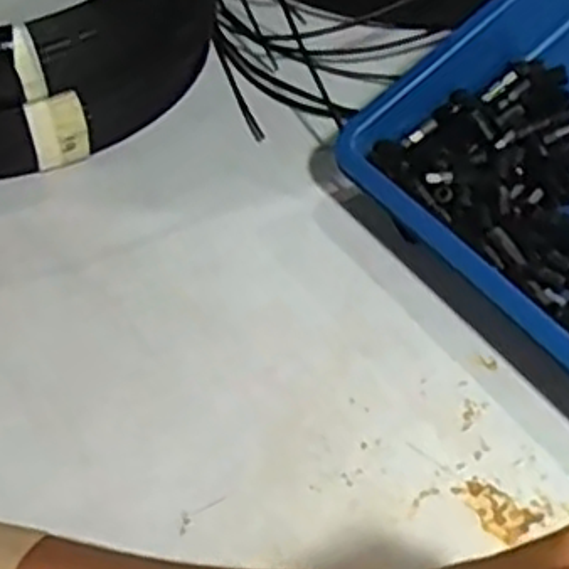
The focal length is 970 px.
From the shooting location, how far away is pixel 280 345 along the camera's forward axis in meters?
0.430

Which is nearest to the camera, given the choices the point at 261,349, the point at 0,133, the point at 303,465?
the point at 303,465

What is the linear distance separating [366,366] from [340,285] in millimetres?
51

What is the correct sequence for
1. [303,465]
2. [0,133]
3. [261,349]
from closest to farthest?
1. [303,465]
2. [261,349]
3. [0,133]

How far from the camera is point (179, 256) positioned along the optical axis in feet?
1.551

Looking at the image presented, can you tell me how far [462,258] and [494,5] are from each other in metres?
0.135

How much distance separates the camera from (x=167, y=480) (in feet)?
1.243

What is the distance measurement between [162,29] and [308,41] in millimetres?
100

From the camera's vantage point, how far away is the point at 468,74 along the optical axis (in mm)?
492

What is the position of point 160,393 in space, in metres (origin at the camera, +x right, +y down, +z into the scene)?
(-0.052, 0.046, 0.409)

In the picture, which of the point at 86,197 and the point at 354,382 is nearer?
the point at 354,382

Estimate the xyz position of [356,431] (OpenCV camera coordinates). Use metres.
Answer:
(0.028, 0.059, 0.396)

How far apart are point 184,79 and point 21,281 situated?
0.169 m

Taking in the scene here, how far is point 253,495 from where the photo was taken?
14.78 inches

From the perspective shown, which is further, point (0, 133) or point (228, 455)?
point (0, 133)

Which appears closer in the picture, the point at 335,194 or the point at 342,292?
the point at 342,292

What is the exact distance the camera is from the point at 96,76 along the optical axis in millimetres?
485

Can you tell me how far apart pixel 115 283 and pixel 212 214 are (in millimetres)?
66

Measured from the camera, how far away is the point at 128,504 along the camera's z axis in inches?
14.55

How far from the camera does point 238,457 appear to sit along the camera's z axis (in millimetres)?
387

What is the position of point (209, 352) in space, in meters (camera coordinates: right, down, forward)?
(-0.033, 0.030, 0.425)

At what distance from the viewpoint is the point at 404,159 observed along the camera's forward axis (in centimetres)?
47.2

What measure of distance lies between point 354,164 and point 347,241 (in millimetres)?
38
